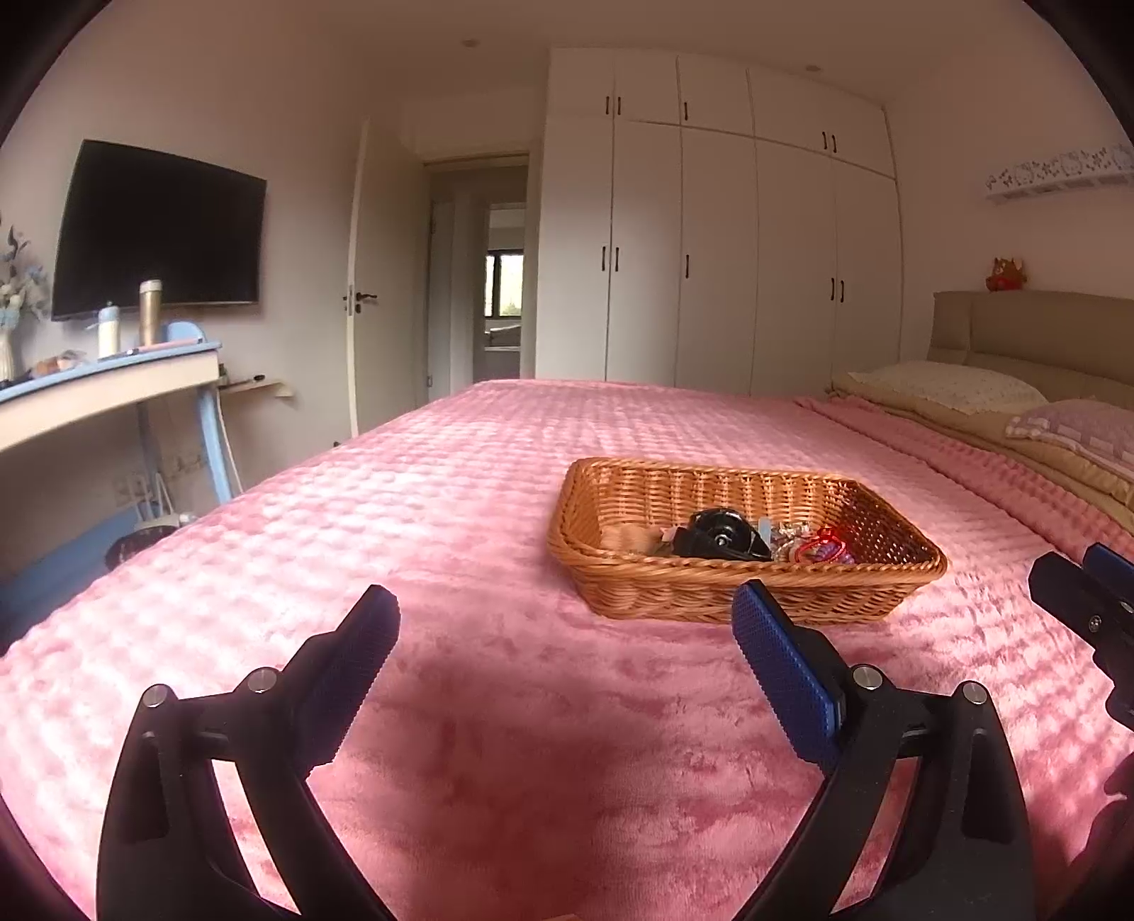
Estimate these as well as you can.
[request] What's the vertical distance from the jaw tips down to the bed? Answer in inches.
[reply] I'd estimate 4.0 in.
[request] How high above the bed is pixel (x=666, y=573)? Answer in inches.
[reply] It's 2.1 in up.
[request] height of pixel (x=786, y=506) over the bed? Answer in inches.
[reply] Its height is 1.1 in.
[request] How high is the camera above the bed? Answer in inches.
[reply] It's 6.9 in up.
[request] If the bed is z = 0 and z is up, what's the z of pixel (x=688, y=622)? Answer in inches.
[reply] Its height is 0.0 in.
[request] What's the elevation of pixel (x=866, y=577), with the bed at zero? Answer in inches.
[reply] It's 2.1 in up.
